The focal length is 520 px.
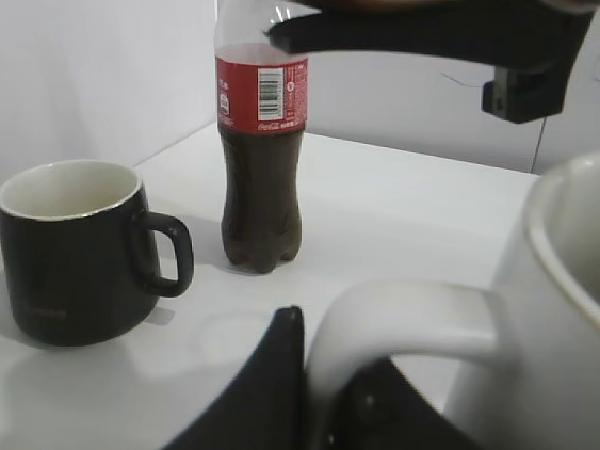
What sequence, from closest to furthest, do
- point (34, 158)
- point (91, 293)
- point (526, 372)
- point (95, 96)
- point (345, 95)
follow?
point (526, 372)
point (91, 293)
point (34, 158)
point (95, 96)
point (345, 95)

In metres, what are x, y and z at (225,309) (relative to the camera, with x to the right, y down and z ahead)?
(-0.051, 0.058, 0.360)

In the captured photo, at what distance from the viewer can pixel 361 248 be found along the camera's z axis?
0.434 metres

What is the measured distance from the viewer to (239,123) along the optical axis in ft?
1.114

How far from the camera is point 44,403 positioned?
11.30 inches

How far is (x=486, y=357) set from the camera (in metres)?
0.076

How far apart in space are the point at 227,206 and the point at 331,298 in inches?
4.02

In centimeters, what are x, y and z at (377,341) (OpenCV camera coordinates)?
(1.2, 1.7, 7.9)

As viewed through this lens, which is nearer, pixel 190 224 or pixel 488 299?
pixel 488 299

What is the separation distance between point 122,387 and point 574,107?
51.9 centimetres

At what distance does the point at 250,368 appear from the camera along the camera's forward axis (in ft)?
0.298

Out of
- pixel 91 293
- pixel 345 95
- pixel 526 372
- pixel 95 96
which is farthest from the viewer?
pixel 345 95

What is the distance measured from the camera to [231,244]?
0.395 meters

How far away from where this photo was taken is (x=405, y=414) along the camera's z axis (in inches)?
3.03

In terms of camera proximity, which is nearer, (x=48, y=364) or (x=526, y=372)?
(x=526, y=372)

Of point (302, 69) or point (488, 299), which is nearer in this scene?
point (488, 299)

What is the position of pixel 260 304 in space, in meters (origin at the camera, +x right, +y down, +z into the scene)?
(-0.027, 0.055, 0.366)

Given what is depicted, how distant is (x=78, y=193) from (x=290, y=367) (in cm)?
30.0

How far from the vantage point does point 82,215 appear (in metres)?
0.292

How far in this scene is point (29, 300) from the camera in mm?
309

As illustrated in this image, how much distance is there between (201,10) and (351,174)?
0.870ft

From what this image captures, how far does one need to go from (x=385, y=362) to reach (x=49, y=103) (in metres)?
0.427

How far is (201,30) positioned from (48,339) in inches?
16.75
